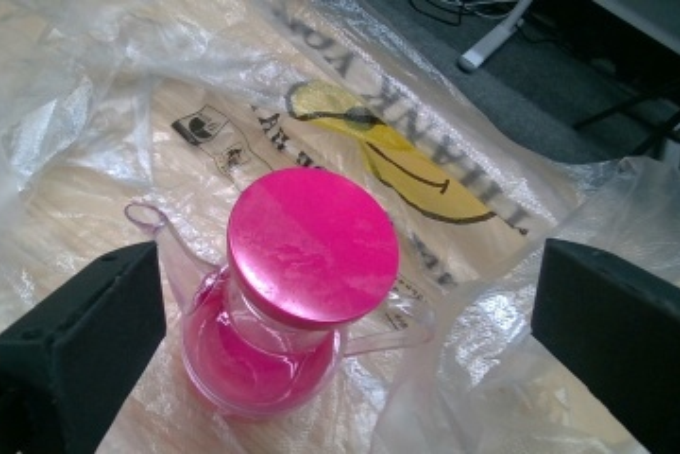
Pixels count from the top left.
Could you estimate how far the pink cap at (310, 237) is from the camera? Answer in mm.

99 mm

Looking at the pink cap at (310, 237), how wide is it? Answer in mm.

41 mm

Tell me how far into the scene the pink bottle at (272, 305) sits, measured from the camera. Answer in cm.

9 cm

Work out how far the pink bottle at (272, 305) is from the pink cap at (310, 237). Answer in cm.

2 cm

